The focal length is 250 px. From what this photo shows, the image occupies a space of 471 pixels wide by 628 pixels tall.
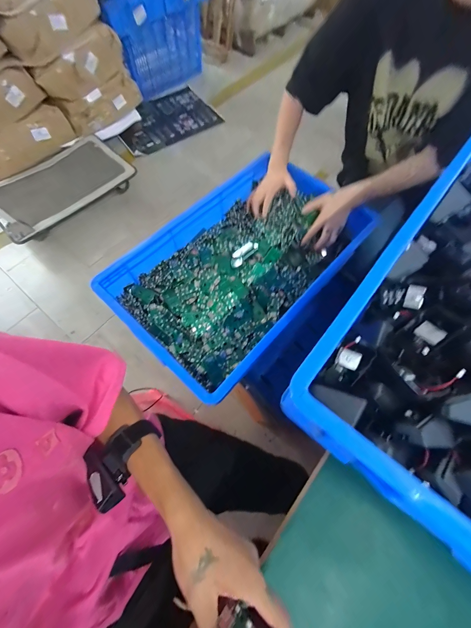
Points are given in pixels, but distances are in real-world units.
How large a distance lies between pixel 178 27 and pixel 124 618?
2.808m

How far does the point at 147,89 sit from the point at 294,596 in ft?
9.626

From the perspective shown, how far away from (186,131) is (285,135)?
4.865 ft

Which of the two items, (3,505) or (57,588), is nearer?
(3,505)

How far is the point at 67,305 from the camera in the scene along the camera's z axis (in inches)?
58.28

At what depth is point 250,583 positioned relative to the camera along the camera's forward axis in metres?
0.240

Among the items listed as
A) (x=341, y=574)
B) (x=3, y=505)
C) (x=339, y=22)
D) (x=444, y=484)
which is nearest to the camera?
(x=3, y=505)

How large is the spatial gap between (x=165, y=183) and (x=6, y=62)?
837 mm

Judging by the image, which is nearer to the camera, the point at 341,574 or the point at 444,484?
the point at 444,484

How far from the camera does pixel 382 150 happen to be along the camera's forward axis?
70.2 centimetres

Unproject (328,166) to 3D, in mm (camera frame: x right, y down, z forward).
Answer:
(523, -830, 1400)

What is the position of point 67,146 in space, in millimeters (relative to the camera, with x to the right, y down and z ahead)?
(-983, -979, 1457)

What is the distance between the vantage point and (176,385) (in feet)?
3.499

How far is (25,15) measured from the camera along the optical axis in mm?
1135

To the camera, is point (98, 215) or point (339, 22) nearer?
point (339, 22)

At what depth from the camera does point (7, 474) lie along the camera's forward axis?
181 millimetres

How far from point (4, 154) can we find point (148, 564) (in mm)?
1919

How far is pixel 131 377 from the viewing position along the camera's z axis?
103.9cm

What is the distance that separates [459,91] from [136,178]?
1424mm

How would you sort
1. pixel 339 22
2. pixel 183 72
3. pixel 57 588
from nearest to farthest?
pixel 57 588, pixel 339 22, pixel 183 72

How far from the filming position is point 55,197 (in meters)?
1.430

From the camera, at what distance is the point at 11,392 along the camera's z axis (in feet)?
0.597

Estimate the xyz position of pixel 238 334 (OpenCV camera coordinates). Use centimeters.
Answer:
(0.8, 5.1, 62.7)
